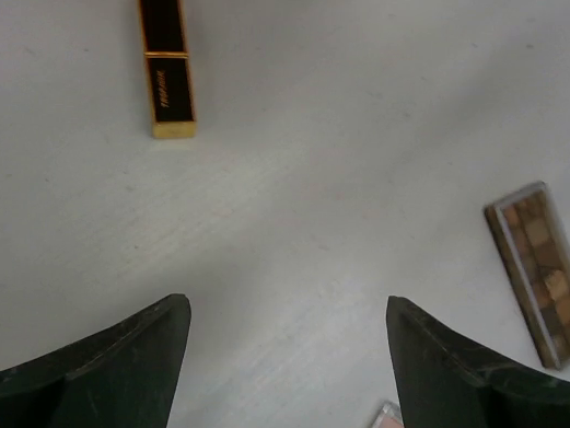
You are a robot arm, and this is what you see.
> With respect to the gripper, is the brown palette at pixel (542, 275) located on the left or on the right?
right
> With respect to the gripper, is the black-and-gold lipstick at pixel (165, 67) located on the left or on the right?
left
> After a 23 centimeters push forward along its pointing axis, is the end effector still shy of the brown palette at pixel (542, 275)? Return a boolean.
false
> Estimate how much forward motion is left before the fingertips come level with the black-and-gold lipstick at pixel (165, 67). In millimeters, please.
approx. 131 millimeters
